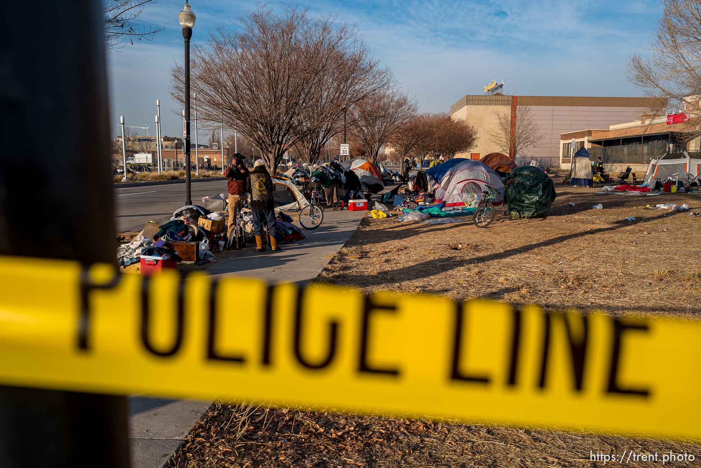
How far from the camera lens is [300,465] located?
9.45ft

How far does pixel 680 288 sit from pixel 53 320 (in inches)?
321

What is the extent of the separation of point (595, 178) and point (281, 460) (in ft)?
116

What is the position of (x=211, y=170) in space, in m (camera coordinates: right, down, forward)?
(-21.46, -9.88, 76.75)

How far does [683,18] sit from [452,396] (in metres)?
20.4

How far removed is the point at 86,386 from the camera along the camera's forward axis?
743 mm

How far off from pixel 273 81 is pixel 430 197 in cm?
771

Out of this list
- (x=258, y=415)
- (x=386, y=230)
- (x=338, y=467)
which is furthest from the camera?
(x=386, y=230)

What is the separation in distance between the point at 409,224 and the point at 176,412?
12.0 meters

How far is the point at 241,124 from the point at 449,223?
1013 cm

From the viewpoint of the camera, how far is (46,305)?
73 cm

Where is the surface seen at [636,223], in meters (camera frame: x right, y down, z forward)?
(8.52, -0.32, 14.77)

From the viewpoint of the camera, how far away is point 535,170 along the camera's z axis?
16.1 meters

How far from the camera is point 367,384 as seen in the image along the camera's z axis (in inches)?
30.6

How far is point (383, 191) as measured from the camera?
25.7 metres

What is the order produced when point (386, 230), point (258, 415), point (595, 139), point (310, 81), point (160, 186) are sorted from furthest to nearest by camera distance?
point (595, 139) → point (160, 186) → point (310, 81) → point (386, 230) → point (258, 415)

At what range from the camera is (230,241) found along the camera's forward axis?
10.1 meters

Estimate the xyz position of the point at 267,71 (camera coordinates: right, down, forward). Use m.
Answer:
(-3.18, -6.25, 19.09)

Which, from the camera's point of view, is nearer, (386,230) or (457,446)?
(457,446)

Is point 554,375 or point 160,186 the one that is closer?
point 554,375

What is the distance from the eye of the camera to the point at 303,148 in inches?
1126

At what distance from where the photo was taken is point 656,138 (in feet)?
160

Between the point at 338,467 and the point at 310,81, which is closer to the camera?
the point at 338,467
